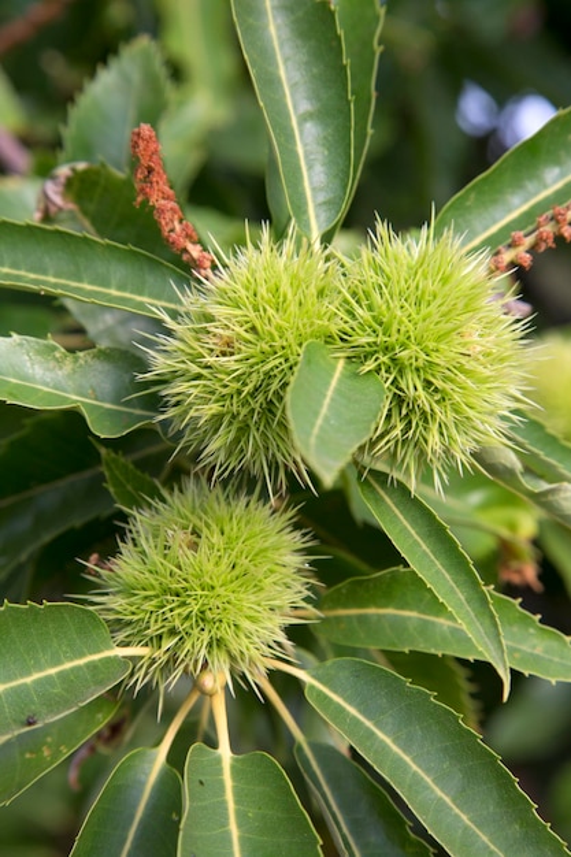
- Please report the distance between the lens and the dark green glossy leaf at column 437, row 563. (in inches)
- 14.8in
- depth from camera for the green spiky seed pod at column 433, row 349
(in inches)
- 15.1in
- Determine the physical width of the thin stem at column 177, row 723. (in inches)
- 0.1in
